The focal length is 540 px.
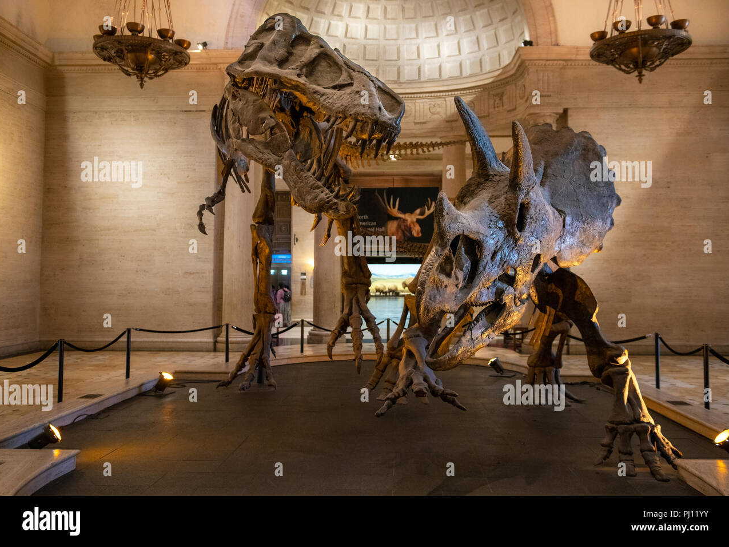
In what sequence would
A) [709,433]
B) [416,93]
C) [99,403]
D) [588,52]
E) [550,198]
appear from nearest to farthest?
1. [550,198]
2. [709,433]
3. [99,403]
4. [588,52]
5. [416,93]

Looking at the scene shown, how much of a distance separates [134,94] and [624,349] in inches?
444

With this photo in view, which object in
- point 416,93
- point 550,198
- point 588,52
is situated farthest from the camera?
point 416,93

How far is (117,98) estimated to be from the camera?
38.4 ft

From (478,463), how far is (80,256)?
1054 centimetres

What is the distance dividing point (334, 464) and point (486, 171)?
2.24 meters

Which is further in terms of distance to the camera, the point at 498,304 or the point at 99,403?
the point at 99,403

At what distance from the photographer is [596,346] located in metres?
3.91

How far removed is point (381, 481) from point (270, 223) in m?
3.65

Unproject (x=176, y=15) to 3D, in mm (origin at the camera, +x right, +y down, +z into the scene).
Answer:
(-4045, -5552, 11678)

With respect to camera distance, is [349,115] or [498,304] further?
[349,115]

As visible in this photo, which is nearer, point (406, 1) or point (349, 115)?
point (349, 115)

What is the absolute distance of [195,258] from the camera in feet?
37.6

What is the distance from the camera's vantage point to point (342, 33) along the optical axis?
45.8 feet

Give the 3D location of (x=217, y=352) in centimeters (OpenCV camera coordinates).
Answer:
(-303, 162, 1121)

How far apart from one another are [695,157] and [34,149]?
13603mm

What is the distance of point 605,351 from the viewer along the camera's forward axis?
12.6ft

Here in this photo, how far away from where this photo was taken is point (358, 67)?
4.32m

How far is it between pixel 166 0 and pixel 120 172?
3775mm

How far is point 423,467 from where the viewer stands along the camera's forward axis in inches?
148

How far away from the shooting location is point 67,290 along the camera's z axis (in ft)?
38.1

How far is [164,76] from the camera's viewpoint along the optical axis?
11.6 m

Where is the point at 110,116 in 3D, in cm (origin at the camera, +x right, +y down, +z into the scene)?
(-548, -339, 1172)
